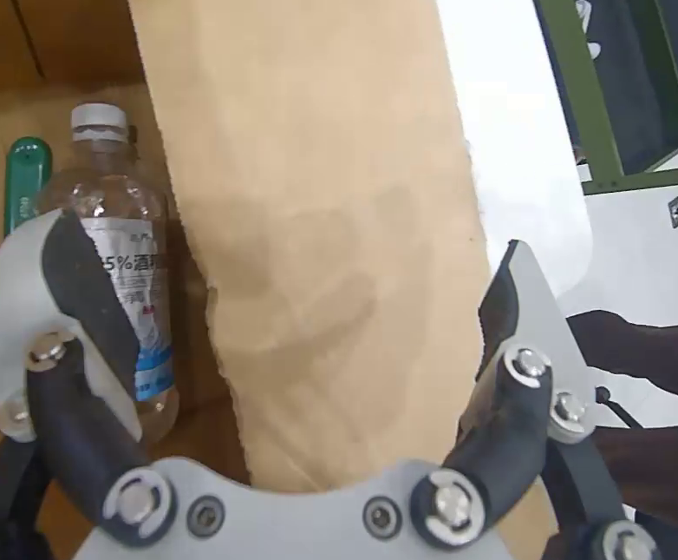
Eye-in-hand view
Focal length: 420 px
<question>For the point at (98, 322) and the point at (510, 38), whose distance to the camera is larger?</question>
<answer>the point at (510, 38)</answer>
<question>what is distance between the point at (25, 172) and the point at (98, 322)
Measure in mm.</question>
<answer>about 189 millimeters</answer>
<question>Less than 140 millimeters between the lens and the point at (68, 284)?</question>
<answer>yes</answer>
